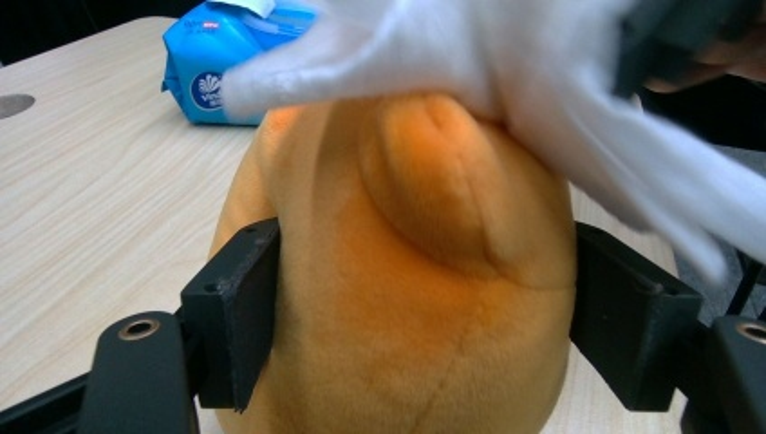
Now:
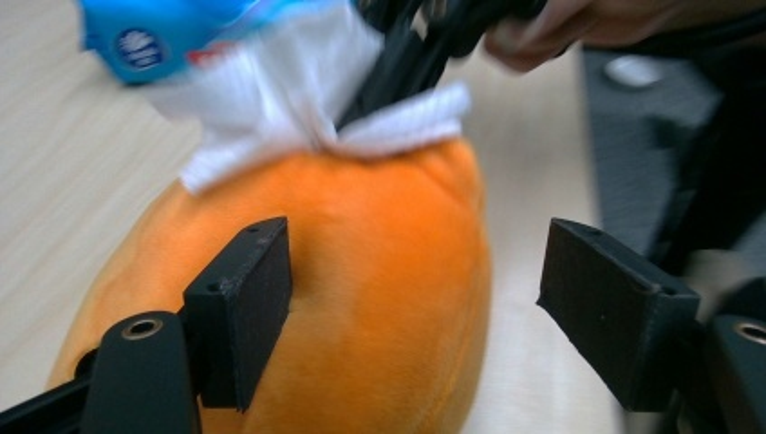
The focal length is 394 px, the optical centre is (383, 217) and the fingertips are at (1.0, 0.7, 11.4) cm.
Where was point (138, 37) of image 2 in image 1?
[213, 79]
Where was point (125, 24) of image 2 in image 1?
[203, 68]
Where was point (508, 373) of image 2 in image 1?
out of view
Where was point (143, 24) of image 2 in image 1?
[217, 68]
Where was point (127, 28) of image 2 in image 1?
[204, 71]
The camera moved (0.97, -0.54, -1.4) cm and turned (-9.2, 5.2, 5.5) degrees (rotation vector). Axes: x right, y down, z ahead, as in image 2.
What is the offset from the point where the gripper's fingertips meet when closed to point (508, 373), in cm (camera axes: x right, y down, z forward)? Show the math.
Match in image 1: out of view, so can't triangulate
Depth: about 17.3 cm
Right of the camera = (x - centre x) * depth / focal length = (508 - 383) * 17.3 / 394 = 5.5 cm
Down from the camera = (y - centre y) * depth / focal length = (373 - 217) * 17.3 / 394 = 6.8 cm
Offset = (right, down, depth) - fingertips = (5.5, 6.8, 17.3) - (1.0, 0.7, 11.4) = (4.5, 6.1, 5.9) cm
Between the fingers? no
